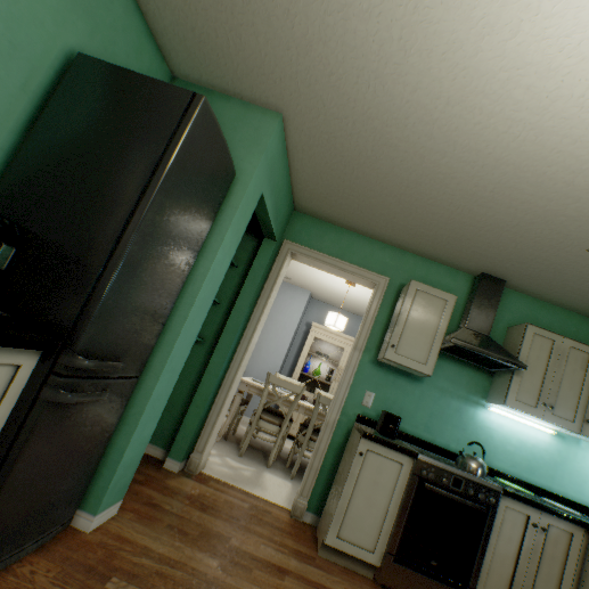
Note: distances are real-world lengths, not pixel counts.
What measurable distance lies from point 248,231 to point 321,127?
4.84 feet

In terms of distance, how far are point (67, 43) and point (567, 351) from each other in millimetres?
3687

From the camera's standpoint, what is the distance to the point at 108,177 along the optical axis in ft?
4.98

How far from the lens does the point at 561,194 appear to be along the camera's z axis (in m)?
1.92

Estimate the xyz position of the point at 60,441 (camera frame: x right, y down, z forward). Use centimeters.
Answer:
(-91, 58, 145)

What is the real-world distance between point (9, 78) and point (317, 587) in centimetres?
286

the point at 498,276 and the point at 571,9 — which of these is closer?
the point at 571,9

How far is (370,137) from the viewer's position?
2134 millimetres

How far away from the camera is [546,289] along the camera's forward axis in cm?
298

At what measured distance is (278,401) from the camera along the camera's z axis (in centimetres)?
408

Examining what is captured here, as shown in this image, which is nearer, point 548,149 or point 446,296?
point 548,149

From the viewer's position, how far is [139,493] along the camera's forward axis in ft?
7.80

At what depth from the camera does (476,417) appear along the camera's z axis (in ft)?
9.88

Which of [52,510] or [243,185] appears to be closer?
[52,510]

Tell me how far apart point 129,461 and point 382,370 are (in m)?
2.05

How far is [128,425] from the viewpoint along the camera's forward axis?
6.27 ft

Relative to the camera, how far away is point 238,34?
185cm

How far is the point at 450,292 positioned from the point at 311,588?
250cm

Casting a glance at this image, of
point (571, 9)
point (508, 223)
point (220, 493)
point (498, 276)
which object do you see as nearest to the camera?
point (571, 9)

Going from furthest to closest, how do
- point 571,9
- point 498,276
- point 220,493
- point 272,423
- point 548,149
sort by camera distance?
point 272,423 > point 498,276 > point 220,493 > point 548,149 > point 571,9

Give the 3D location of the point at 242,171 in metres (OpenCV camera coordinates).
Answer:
(-0.30, -0.72, 2.20)

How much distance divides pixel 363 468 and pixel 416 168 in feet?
6.63

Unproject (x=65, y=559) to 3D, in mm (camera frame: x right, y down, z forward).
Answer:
(-978, 1141, 1577)
